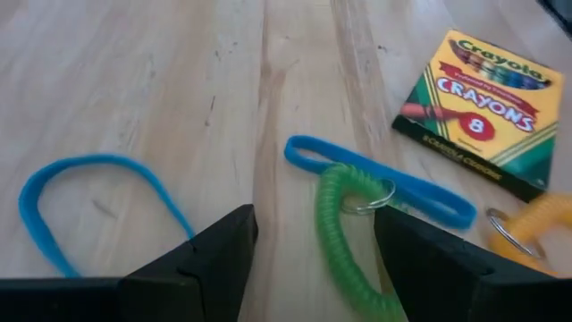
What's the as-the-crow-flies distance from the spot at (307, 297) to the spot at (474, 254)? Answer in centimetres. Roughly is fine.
about 6 cm
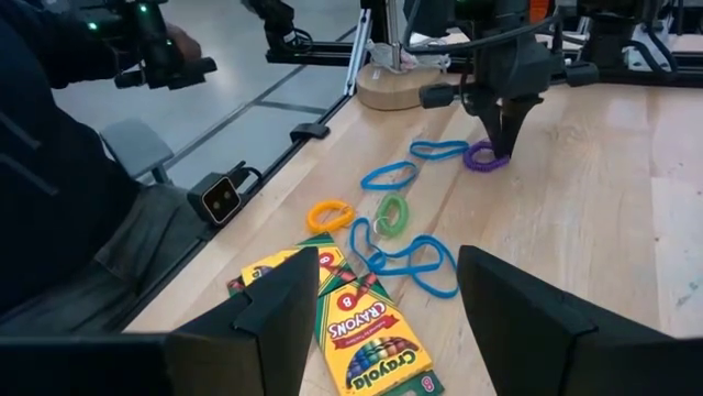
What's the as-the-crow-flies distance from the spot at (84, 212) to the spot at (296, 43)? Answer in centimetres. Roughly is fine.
about 53 cm
